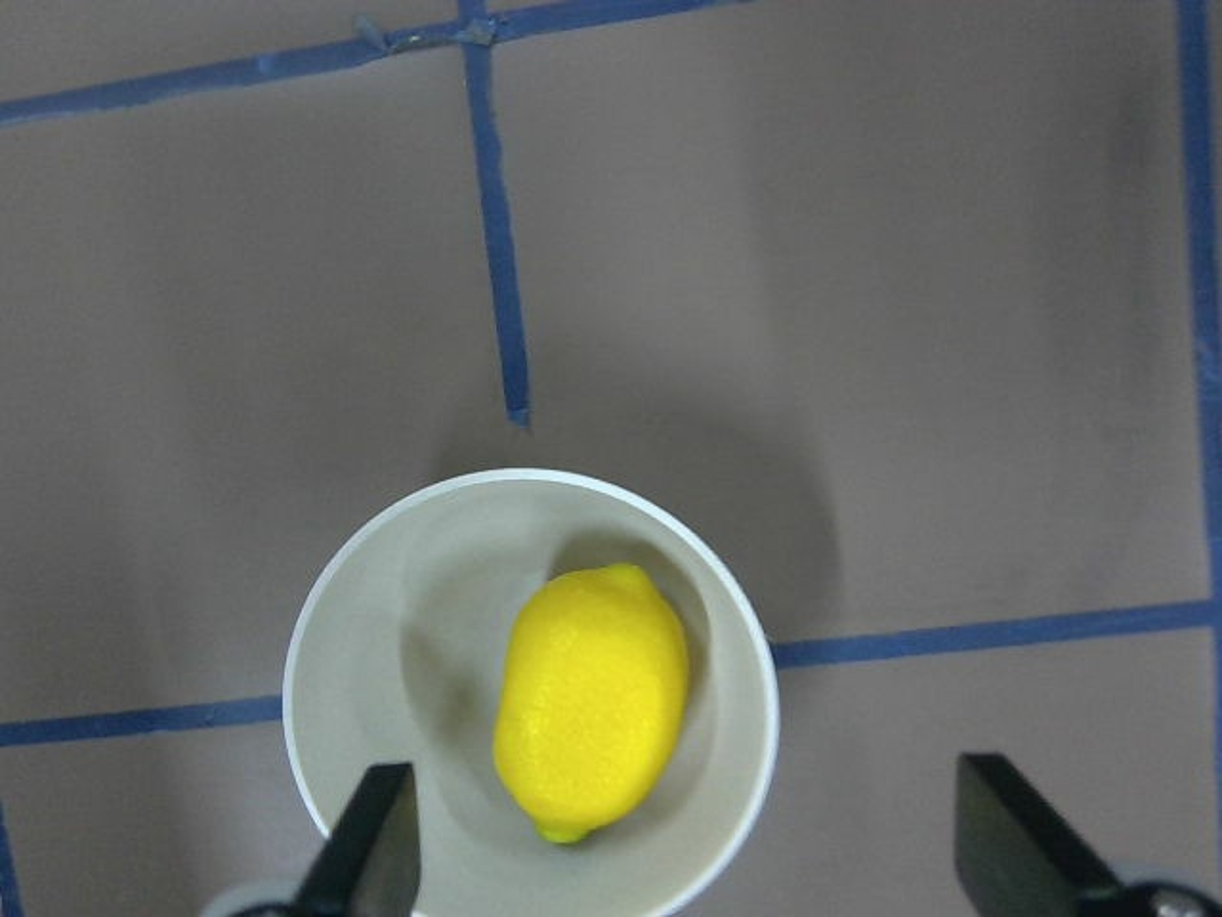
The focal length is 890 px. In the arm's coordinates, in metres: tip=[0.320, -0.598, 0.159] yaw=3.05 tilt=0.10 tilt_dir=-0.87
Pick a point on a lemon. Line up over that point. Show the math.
Lemon: at (596, 658)
Spot straight below the gripper: (684, 606)
Offset right in the picture ~ -0.029 m
Offset up in the picture ~ -0.012 m
Picture right, in the arm's axes = (cos(yaw), sin(yaw)) = (cos(3.05), sin(3.05)) = (-0.996, 0.091)
Picture up, in the arm's axes = (-sin(yaw), cos(yaw)) = (-0.091, -0.996)
Move = offset right * picture right + offset up * picture up = -0.029 * (-0.996, 0.091) + (-0.012) * (-0.091, -0.996) = (0.030, 0.009) m
Goal = tip + move = (0.320, -0.598) + (0.030, 0.009) = (0.350, -0.589) m
Length of the move = sqrt(0.030**2 + 0.009**2) = 0.031 m
Lined up already (within 0.02 m)? 0.031 >= 0.02, so no
